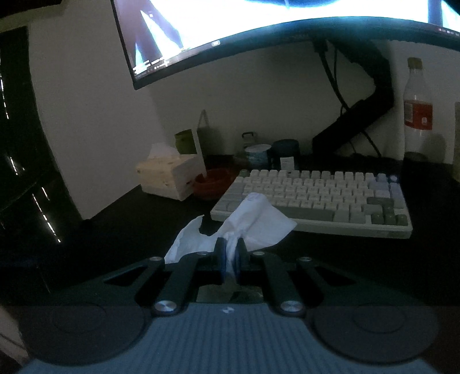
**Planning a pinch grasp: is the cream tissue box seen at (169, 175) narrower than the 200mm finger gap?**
Yes.

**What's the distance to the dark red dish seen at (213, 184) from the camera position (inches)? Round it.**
It's roughly 16in from the lens.

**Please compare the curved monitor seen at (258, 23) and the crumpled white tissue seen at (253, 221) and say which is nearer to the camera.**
The crumpled white tissue is in front.

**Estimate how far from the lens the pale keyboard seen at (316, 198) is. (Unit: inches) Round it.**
Somewhere near 12in.

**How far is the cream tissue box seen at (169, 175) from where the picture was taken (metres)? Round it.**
Approximately 0.42m.

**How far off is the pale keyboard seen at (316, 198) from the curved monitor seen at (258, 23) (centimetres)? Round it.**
The distance is about 26cm.

